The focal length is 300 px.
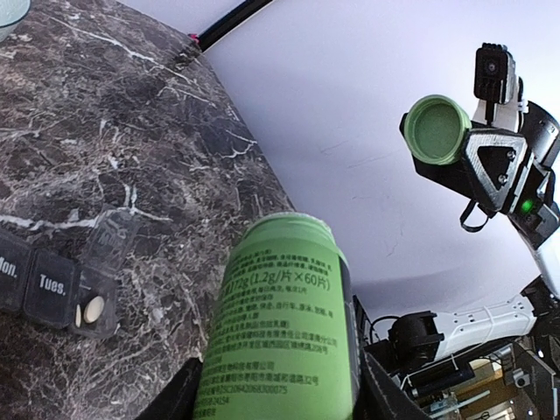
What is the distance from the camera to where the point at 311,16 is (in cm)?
58.6

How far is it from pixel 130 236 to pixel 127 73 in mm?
224

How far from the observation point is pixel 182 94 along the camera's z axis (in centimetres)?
41.9

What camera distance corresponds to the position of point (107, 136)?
0.245 m

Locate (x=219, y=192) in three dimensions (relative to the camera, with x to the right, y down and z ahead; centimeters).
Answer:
(-6.7, -2.4, 37.6)

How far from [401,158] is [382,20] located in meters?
0.314

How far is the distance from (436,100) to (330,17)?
20.95 inches

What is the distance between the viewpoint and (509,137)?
0.173 meters

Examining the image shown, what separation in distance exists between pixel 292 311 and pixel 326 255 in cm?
2.7

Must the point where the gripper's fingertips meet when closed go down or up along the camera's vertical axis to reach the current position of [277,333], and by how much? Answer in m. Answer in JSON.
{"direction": "up", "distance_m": 0.023}

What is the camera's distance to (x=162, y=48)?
1.426 feet

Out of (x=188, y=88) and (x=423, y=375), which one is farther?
(x=423, y=375)

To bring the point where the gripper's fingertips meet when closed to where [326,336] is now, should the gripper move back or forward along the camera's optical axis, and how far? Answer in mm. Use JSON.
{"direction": "back", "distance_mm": 20}

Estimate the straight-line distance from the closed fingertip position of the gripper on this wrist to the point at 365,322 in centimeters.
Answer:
61.3

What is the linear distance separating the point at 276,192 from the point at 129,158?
32.4cm

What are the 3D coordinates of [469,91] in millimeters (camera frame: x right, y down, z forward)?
(420, -256, 510)

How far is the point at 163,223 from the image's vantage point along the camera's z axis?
26.3 cm

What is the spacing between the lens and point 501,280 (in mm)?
553

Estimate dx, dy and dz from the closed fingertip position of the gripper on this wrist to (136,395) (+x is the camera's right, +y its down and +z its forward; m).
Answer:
(-0.090, 0.064, 0.063)

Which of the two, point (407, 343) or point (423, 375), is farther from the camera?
point (423, 375)

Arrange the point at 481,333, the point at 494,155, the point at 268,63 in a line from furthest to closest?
the point at 268,63, the point at 481,333, the point at 494,155

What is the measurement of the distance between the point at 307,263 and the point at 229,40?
28.28 inches

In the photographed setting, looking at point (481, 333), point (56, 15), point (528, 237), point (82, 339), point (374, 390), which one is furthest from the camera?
point (481, 333)

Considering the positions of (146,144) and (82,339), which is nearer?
(82,339)

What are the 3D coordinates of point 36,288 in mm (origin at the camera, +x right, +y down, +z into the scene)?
(-121, 39, 118)

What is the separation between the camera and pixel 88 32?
276mm

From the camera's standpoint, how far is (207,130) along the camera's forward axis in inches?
17.13
